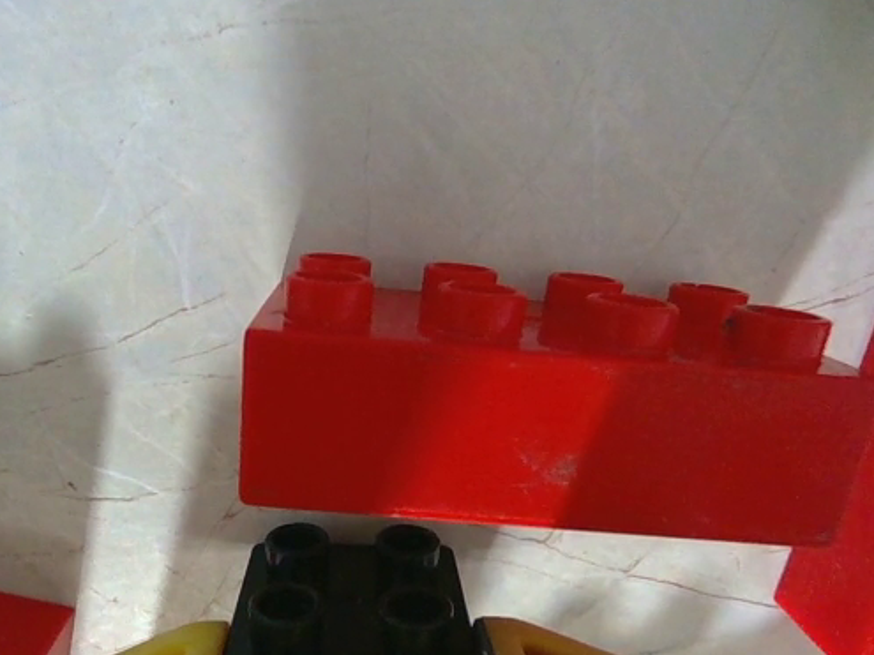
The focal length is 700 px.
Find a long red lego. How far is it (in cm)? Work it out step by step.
Position in the image: (595, 406)
Endpoints: (244, 376), (871, 425)
Apparent size = √((871 - 244)² + (425 - 376)²) = 629 px
Physical size ≈ 6.3 cm
Distance from the camera = focal length × physical size / apparent size = 700 × 6.3 / 629 = 7.0 cm
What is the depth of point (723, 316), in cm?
8.0
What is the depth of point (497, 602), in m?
0.113
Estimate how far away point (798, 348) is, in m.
0.070
